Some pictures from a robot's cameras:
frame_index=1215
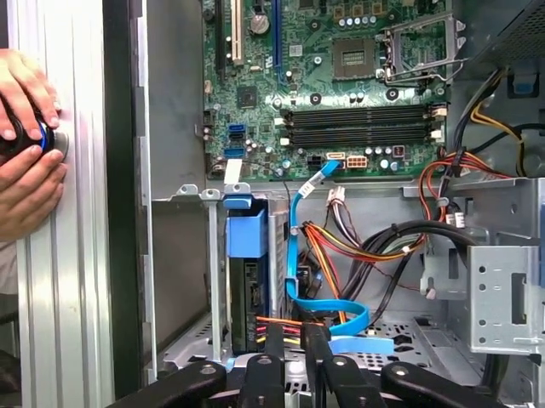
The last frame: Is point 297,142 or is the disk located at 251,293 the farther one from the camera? Point 297,142.
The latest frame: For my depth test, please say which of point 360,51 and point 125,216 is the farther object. Point 360,51.
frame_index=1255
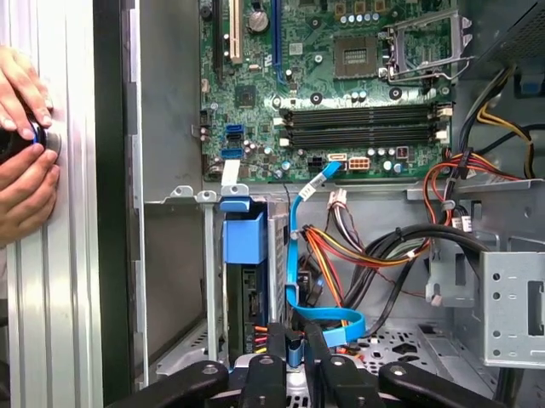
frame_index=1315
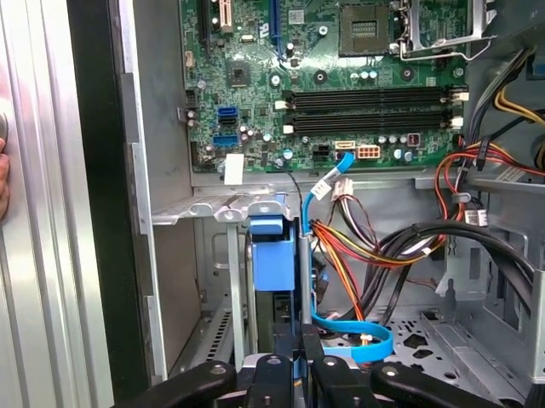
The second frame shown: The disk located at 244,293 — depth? About 20.8 cm.
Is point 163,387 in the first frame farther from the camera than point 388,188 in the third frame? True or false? False.
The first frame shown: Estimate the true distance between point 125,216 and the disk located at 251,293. About 9.5 cm.
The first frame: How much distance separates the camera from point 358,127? About 33.5 cm.
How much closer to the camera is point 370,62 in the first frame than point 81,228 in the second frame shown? 7.1 cm.
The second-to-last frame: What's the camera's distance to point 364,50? About 32.3 cm.
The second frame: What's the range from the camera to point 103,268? About 20.2 cm.
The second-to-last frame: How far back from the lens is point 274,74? About 34.0 cm.
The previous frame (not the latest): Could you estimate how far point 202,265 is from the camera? About 36.4 cm.
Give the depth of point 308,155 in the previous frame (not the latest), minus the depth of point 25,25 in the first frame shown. -8.8 cm.
